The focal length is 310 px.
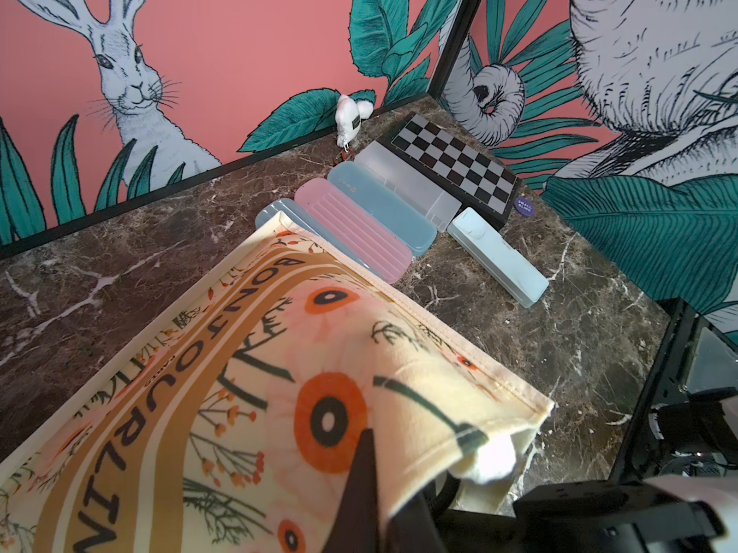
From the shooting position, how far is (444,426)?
8.3 cm

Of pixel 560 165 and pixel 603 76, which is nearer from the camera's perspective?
pixel 603 76

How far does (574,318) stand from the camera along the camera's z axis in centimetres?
55.5

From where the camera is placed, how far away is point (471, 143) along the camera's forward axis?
720 mm

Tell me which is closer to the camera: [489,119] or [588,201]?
[588,201]

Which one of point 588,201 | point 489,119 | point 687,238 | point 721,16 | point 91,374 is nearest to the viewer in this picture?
point 91,374

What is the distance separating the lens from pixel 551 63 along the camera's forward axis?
2.011ft

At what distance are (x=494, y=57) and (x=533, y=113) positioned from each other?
0.15 metres

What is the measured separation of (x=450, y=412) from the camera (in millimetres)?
87

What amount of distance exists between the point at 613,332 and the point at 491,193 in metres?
0.33

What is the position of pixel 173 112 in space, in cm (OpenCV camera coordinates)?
(-27.6, -21.7, 44.4)

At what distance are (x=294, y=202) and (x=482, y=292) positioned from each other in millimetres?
347

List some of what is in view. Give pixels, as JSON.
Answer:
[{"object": "bag", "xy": [234, 383]}]

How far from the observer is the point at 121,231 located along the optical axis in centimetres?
44.2

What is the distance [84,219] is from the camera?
452mm

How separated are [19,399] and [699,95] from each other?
100.1 cm

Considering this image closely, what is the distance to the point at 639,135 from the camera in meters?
0.56

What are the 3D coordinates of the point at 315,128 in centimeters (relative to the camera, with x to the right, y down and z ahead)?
(-11.1, -29.2, 64.8)
